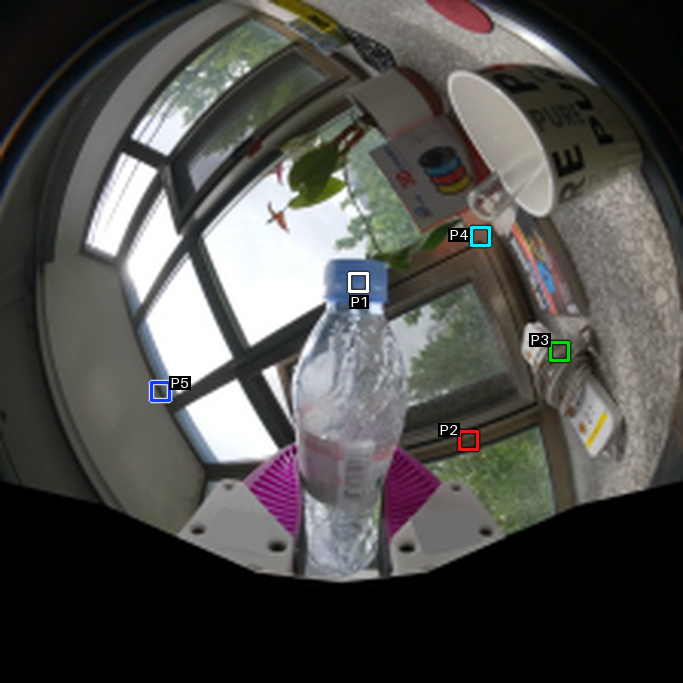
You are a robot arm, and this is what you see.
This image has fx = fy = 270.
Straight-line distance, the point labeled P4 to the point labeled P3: 41.9 cm.
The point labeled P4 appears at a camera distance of 62.0 cm.
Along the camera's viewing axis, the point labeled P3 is 33.2 cm out.
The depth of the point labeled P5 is 171.7 cm.
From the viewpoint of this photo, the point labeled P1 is 10.3 cm away.
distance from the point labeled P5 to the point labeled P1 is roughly 220.5 cm
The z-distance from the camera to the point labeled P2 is 83.0 cm.
